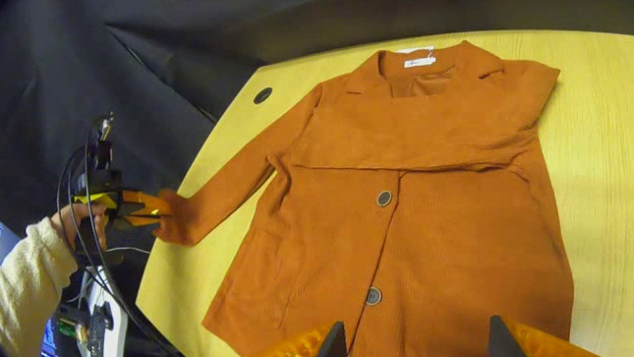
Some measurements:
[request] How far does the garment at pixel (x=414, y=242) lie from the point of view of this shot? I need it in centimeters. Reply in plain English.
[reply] 31.5 centimetres from the camera.
